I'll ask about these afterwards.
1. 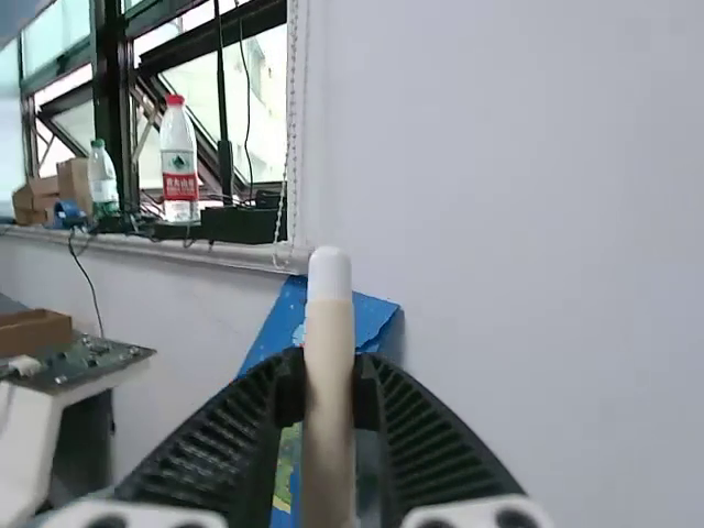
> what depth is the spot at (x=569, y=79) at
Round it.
41 cm.
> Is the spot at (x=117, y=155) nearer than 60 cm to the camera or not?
No.
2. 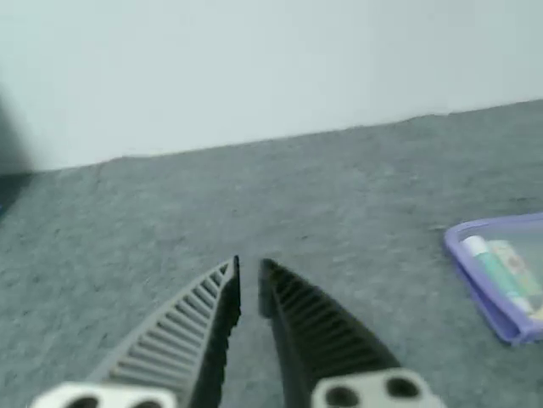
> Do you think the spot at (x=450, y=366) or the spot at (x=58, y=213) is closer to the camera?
The spot at (x=450, y=366).
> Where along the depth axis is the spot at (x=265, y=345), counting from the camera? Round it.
28 cm.
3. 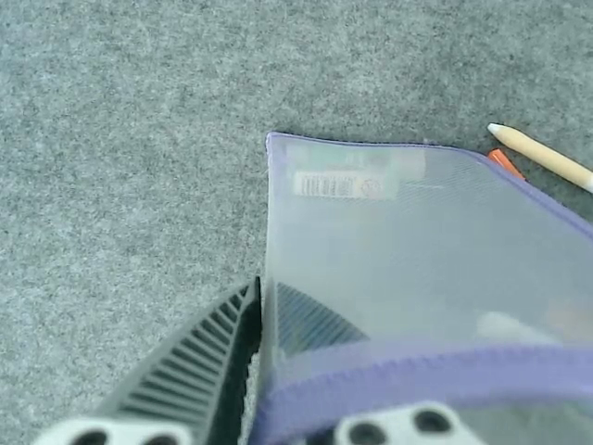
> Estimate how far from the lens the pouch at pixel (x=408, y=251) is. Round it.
20 cm.
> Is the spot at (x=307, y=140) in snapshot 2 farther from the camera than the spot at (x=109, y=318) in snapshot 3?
Yes.
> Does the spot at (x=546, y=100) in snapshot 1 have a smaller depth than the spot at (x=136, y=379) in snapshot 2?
No.
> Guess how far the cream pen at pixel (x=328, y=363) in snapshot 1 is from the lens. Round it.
13 cm.
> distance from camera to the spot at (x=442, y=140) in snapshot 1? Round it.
50 cm.
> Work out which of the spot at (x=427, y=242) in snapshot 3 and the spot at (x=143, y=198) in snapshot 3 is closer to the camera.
The spot at (x=427, y=242) in snapshot 3.
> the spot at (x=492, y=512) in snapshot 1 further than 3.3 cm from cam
Yes.
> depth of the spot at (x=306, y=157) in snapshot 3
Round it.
25 cm.
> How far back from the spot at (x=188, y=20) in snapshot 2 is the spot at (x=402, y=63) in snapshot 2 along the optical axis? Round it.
8 cm.
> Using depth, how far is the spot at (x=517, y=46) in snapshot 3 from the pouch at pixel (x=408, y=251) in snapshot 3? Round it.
17 cm.
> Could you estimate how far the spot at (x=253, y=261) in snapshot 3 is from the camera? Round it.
27 cm.
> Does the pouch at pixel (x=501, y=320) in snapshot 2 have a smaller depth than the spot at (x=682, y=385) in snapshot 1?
Yes.
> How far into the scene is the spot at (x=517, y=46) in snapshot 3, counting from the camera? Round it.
27 cm.
